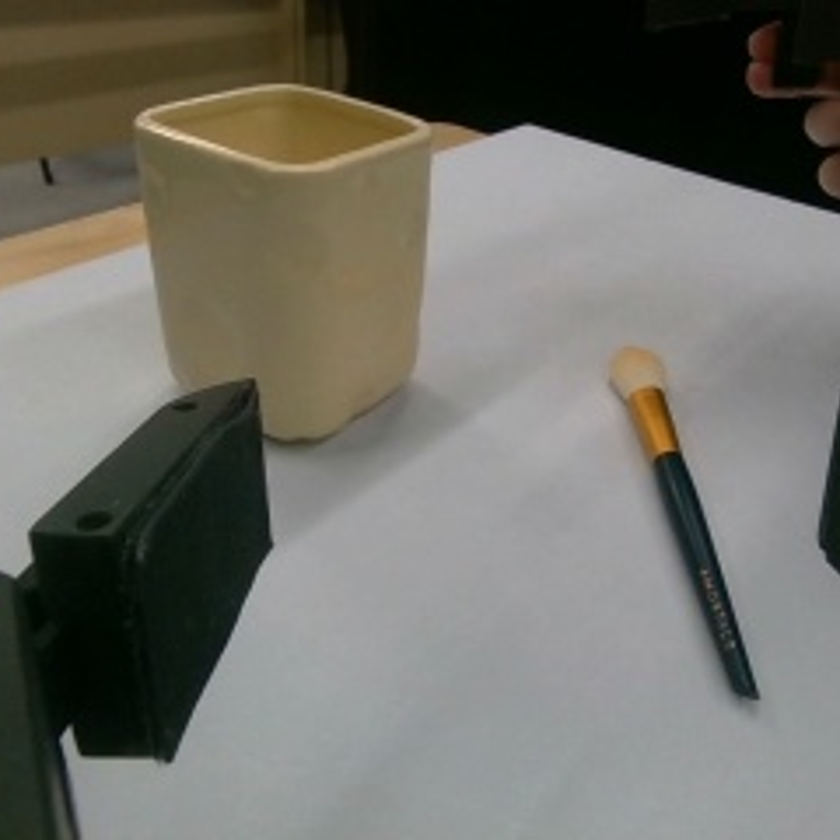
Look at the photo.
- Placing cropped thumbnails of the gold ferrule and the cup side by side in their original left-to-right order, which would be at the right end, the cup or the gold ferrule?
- the gold ferrule
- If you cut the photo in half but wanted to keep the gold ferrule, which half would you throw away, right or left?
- left
